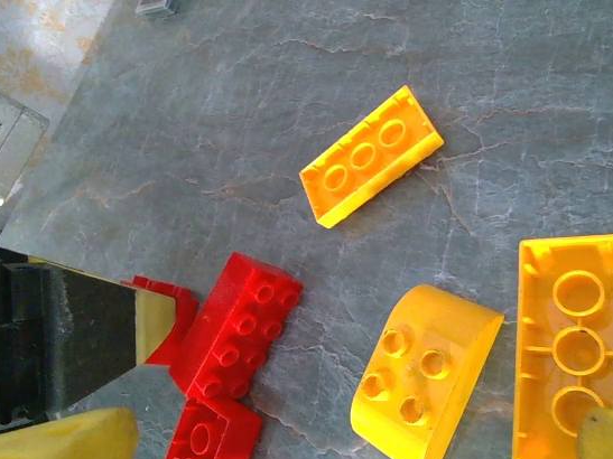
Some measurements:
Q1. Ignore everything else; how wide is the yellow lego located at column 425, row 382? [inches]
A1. About 1.4 inches

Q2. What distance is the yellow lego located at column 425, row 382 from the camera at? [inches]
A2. About 5.6 inches

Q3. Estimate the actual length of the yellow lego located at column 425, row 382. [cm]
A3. About 6.0 centimetres

